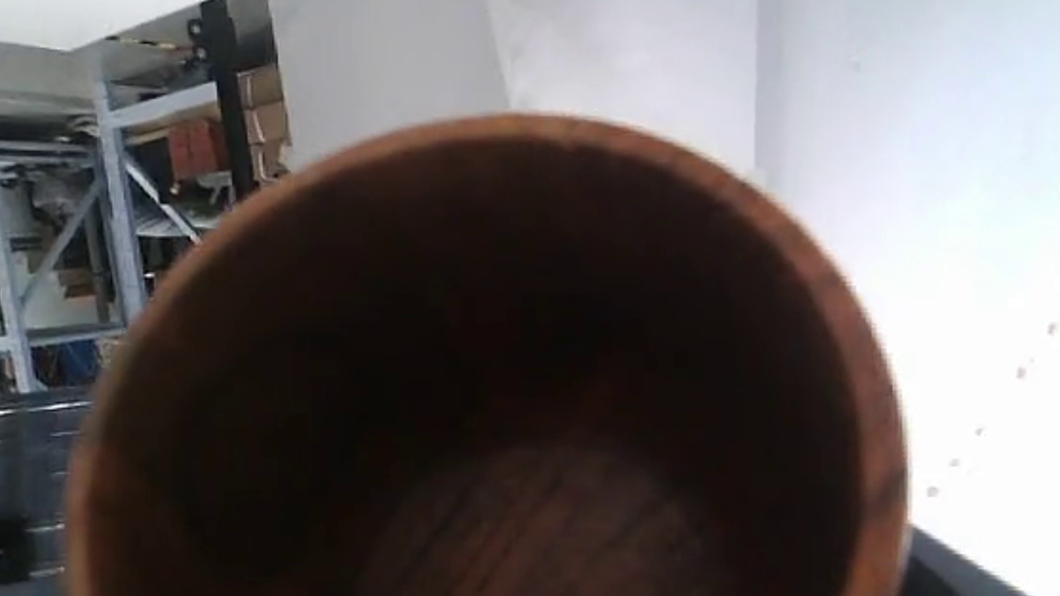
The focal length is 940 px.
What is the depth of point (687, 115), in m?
0.538
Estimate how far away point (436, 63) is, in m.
0.609
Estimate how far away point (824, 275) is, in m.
0.084
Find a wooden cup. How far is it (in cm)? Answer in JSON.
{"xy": [486, 509], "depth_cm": 12.5}
